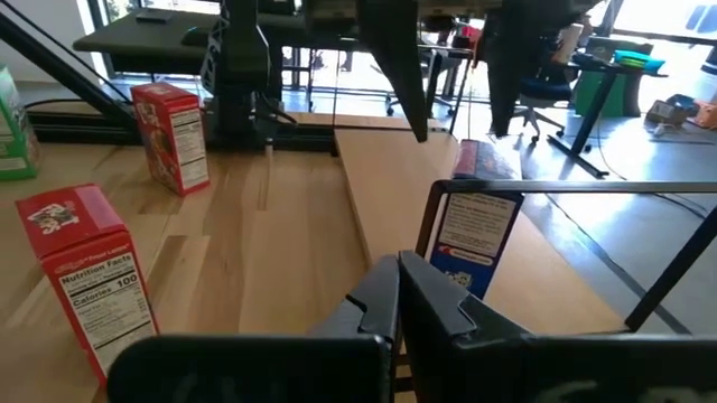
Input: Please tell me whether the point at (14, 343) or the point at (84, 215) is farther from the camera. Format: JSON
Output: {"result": "point at (14, 343)"}
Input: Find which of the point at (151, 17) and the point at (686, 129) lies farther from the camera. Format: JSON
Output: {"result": "point at (686, 129)"}
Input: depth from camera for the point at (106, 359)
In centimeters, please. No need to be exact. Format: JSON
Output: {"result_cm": 24}
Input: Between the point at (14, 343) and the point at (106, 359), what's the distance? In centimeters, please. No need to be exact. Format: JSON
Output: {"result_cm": 9}
